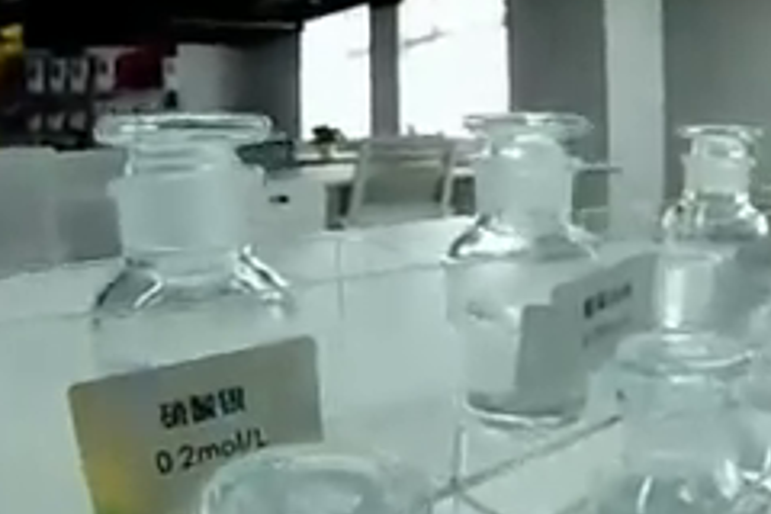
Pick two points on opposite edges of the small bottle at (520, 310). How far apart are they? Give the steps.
Real size ~ 8.6 cm
Opposite edges: (520, 114), (520, 425)
Size in the image = 425 - 114 = 311 px
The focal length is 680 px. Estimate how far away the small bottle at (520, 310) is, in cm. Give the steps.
Distance from the camera = focal length * real size / size in the image = 680 * 8.6 / 311 = 18.8 cm
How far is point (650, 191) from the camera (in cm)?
439.5
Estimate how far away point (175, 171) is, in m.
0.128
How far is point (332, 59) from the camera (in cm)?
606.8
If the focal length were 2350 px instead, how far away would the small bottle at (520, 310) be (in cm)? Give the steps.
Distance from the camera = focal length * real size / size in the image = 2350 * 8.6 / 311 = 65.0 cm
